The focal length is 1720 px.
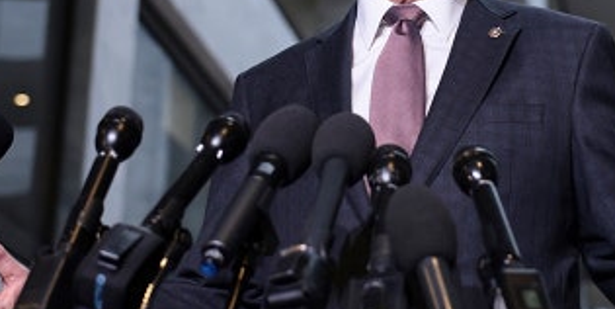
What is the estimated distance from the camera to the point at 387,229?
6.58 feet

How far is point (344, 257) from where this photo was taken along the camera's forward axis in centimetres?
241

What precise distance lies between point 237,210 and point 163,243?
12 centimetres

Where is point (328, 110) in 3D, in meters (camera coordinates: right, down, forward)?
(0.03, -0.07, 2.67)

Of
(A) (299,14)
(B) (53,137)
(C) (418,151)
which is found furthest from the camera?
(A) (299,14)

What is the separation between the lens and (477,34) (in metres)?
2.69

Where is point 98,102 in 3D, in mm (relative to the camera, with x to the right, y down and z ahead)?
(-959, -239, 7999)

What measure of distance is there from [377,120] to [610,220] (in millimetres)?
378

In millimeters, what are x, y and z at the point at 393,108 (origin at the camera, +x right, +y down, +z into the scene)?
(129, -69, 2588)

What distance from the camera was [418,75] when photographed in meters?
2.64

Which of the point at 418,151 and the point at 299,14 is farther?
the point at 299,14

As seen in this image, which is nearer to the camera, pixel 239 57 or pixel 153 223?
pixel 153 223

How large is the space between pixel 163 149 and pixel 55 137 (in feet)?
5.06

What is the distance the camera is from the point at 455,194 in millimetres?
2455

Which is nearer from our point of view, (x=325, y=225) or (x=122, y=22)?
(x=325, y=225)

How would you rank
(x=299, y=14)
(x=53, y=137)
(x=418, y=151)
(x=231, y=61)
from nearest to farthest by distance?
(x=418, y=151) → (x=53, y=137) → (x=231, y=61) → (x=299, y=14)

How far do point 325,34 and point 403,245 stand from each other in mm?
967

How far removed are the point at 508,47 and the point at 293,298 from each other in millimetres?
872

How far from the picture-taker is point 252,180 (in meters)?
2.08

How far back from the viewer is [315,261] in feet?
6.44

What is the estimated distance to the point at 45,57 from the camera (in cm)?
779

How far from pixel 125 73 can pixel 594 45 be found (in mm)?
5842

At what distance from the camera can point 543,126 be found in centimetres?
260
